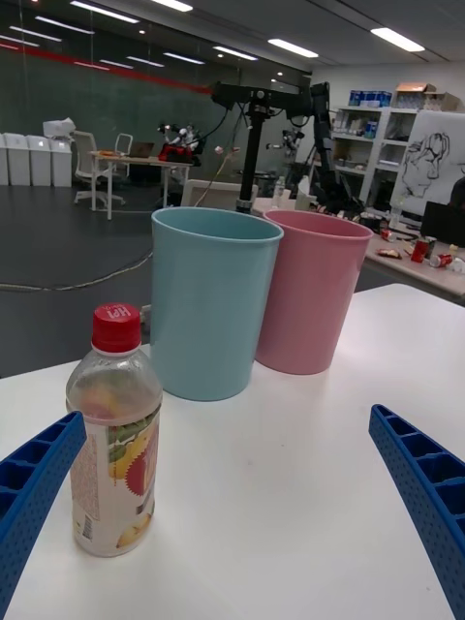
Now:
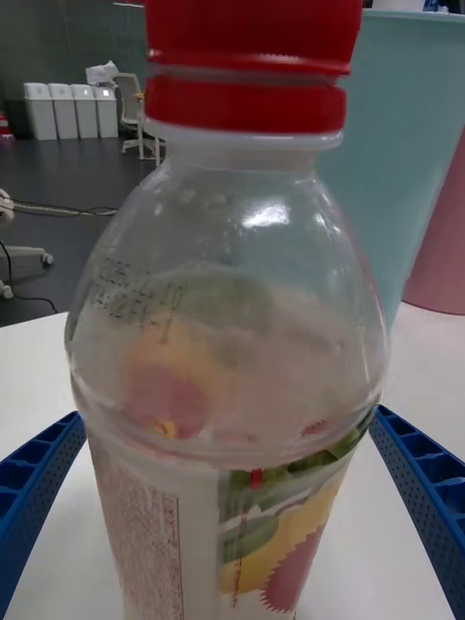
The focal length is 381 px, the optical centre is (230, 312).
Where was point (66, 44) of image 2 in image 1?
[25, 99]
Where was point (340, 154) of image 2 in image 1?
[195, 291]
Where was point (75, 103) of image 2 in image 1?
[29, 152]
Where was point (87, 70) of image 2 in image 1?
[44, 123]
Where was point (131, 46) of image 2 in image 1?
[89, 106]
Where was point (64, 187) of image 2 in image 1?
[13, 234]
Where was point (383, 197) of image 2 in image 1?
[220, 311]
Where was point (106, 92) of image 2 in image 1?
[61, 145]
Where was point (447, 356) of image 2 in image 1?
[275, 398]
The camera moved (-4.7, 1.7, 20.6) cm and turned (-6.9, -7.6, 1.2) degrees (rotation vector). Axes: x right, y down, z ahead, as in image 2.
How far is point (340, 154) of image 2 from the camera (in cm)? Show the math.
Same point in image 1: (195, 291)
Lens distortion: small
Without the rotation = (195, 291) rotated by (6.9, 7.6, -1.2) degrees = (245, 245)
Shift in x = 245 − 340 = -95 px
Pixels from centre = 245 − 230 = 15 px
Depth = (focal length × move right − pixels from centre × move ahead) / shift = (381 × (-4.7) − 15 × 20.6) / (-95) = (-1790.7 − 309) / (-95) = -2099.7 / (-95) = 22.1 cm
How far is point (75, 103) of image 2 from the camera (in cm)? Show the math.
Same point in image 1: (29, 152)
Lens distortion: small
Without the rotation = (29, 152) rotated by (6.9, 7.6, -1.2) degrees = (77, 111)
Shift in y = 111 − 103 = 8 px, too small to triangulate
Depth by eye ≈ 519.2 cm
